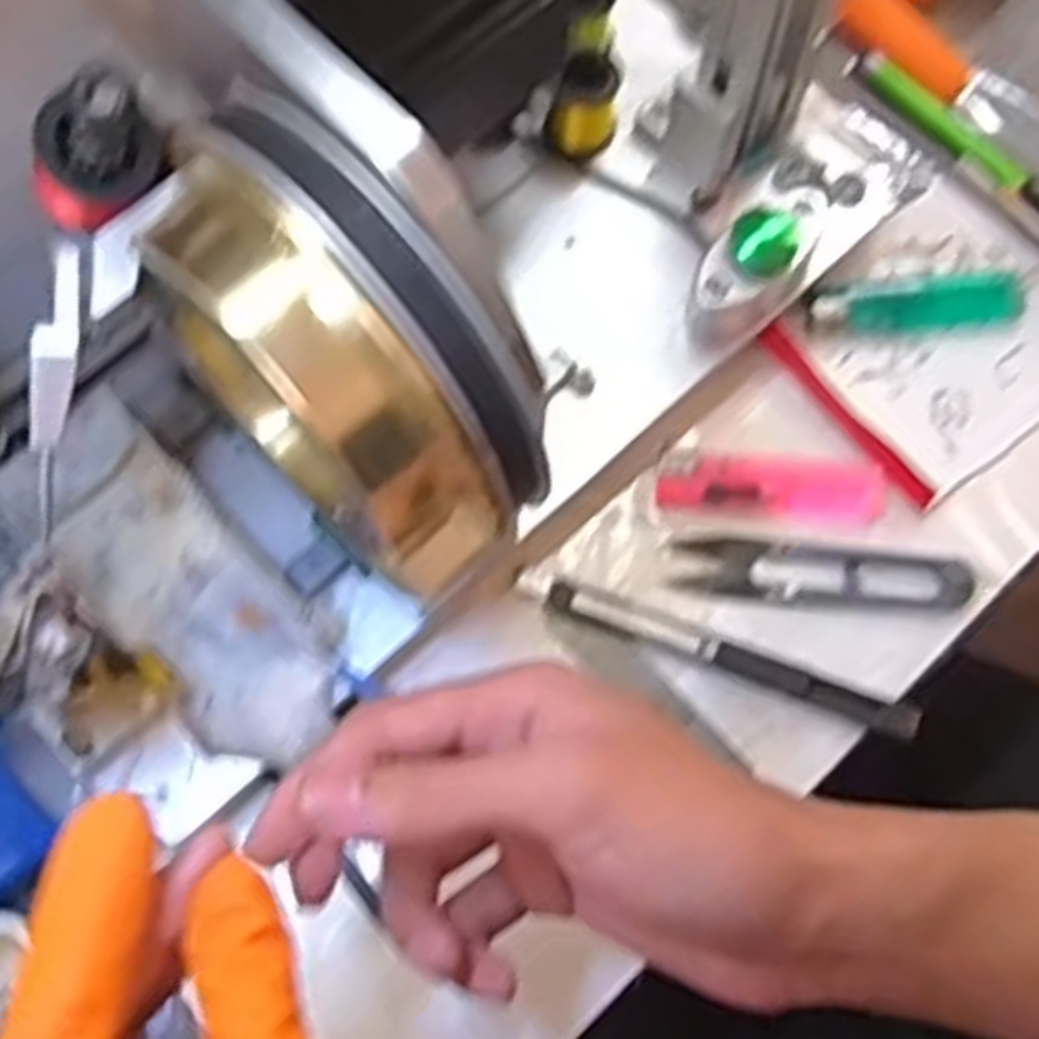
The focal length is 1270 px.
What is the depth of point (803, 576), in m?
0.441
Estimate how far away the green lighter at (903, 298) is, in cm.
47.7
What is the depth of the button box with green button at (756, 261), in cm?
45.5
